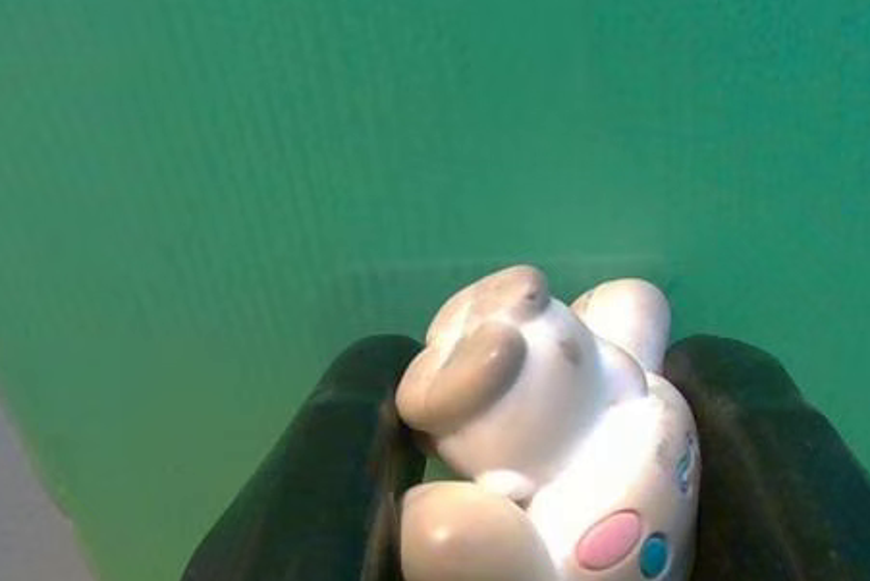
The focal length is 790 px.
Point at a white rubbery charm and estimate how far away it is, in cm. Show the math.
Location: (541, 398)
Edge pixels: (449, 466), (698, 460)
Apparent span = √((698 − 449)² + (466 − 460)²) = 249 px
Physical span ≈ 2.5 cm
Depth = focal length × physical span ÷ apparent span = 790 × 2.5 ÷ 249 = 7.9 cm
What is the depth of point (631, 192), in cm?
9.4
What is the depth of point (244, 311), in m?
0.107
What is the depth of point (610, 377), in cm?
8.2
